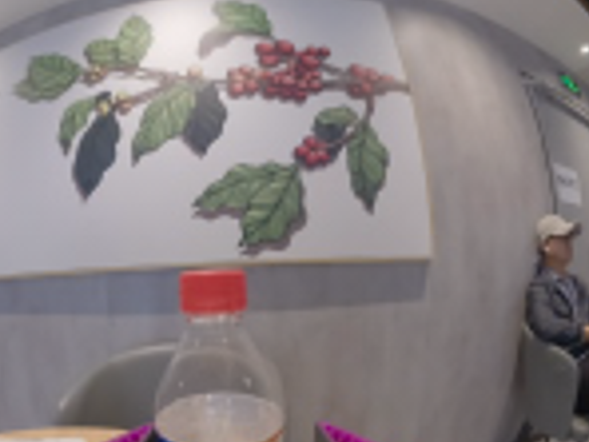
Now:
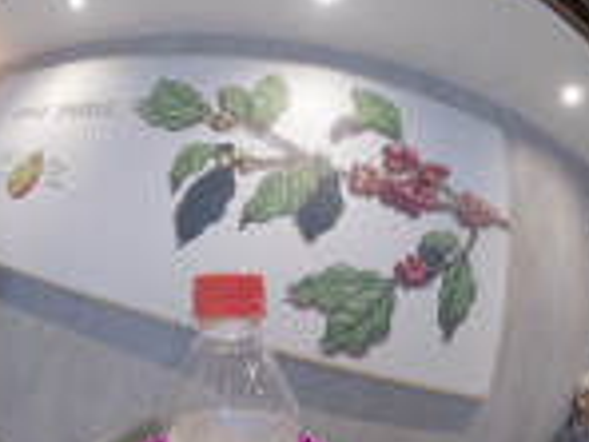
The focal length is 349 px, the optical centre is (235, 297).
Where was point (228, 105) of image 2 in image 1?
[96, 58]
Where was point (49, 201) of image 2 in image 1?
out of view
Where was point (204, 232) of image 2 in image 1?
[103, 179]
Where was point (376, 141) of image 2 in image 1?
[245, 43]
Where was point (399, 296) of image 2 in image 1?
[306, 179]
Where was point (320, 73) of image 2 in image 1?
[178, 0]
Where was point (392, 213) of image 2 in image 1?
[277, 103]
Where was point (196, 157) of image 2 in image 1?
[78, 114]
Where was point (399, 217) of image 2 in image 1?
[286, 105]
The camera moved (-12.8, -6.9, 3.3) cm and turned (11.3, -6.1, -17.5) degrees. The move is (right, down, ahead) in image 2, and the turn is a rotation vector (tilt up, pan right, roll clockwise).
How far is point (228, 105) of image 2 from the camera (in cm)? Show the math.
Same point in image 1: (96, 58)
Lens distortion: too large to triangulate
Depth by eye ≈ 127.7 cm
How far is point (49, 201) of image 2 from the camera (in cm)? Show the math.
Same point in image 1: out of view, so can't triangulate
Depth by eye ≈ 136.6 cm
